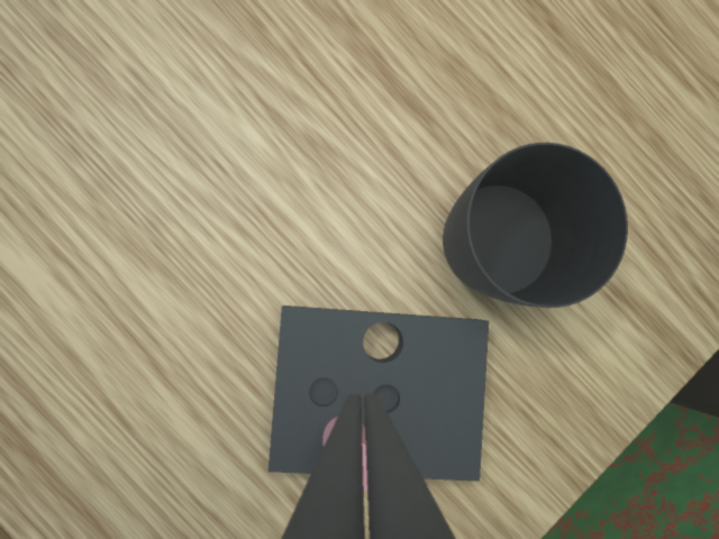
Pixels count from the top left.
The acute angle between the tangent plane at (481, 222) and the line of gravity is 90 deg.
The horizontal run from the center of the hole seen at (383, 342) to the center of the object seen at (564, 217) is 11.3 cm.
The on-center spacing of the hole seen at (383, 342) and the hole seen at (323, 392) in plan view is 5.1 cm.
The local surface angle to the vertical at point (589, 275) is 3 deg.
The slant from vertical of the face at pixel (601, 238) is 3 deg.
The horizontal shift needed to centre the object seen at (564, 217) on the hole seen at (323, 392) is 16.4 cm.
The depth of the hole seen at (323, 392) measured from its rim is 0.5 cm.
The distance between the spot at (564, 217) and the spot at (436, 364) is 13.6 cm.
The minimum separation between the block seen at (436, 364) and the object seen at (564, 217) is 1.6 cm.
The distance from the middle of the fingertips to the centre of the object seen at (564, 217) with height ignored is 13.7 cm.
